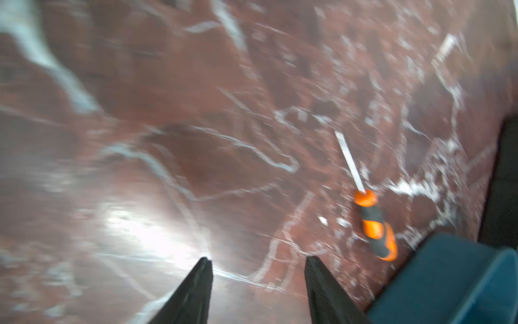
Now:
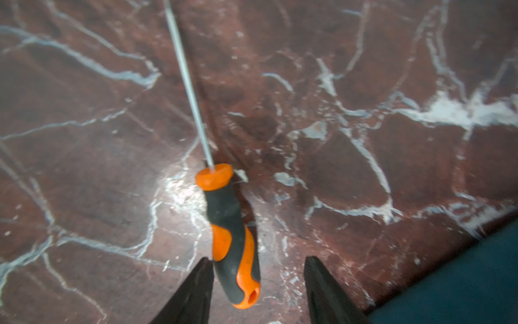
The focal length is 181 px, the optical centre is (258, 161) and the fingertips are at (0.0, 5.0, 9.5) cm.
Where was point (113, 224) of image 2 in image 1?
[246, 258]
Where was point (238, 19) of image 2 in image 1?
[335, 143]
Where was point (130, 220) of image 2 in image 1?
[256, 254]
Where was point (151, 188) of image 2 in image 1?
[275, 231]
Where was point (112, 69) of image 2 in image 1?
[274, 161]
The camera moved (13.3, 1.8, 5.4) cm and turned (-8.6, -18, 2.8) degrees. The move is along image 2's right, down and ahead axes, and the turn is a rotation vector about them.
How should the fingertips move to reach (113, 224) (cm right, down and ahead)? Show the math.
In image 1: (246, 258)
Lens distortion: small
With the camera's turn undone = (246, 258) rotated by (8.6, 18, -2.8) degrees = (307, 227)
Disparity in x = 307 − 113 = 194 px
Pixels from centre = 307 − 258 = 49 px
Depth = (focal length × move right − pixels from centre × move ahead) / disparity = (181 × 13.3 − 49 × 5.4) / 194 = (2407.3 − 264.6) / 194 = 2142.7 / 194 = 11.0 cm
Right of the camera ≈ -8.8 cm
Down from the camera ≈ 3.6 cm
From the fingertips = (right, down, depth) − fingertips = (-8.8, 3.6, 11.0) − (0.0, 5.0, 9.5) = (-8.8, -1.4, 1.5) cm
If I closed now, would that point be between the fingertips? no
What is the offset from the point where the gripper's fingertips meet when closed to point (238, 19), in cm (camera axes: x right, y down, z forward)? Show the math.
In image 1: (335, 143)
Lens distortion: small
With the camera's turn undone = (335, 143) rotated by (8.6, 18, -2.8) degrees = (418, 101)
Disparity in x = 418 − 238 = 180 px
Pixels from centre = 418 − 258 = 160 px
Depth = (focal length × move right − pixels from centre × move ahead) / disparity = (181 × 13.3 − 160 × 5.4) / 180 = (2407.3 − 864) / 180 = 1543.3 / 180 = 8.6 cm
Right of the camera ≈ -1.0 cm
Down from the camera ≈ -6.3 cm
From the fingertips = (right, down, depth) − fingertips = (-1.0, -6.3, 8.6) − (0.0, 5.0, 9.5) = (-1.0, -11.3, -0.9) cm
If I closed now, would that point be between the fingertips? no
